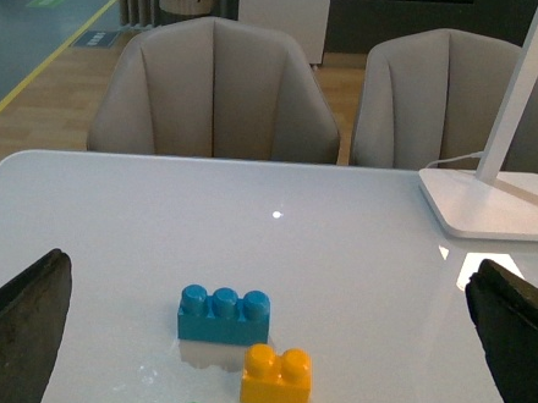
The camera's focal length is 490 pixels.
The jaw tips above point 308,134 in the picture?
no

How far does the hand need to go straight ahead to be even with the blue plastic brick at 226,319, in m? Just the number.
0.273

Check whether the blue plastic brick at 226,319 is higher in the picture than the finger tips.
no

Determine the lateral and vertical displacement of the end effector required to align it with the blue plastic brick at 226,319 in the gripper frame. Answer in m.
left by 0.005 / down by 0.311

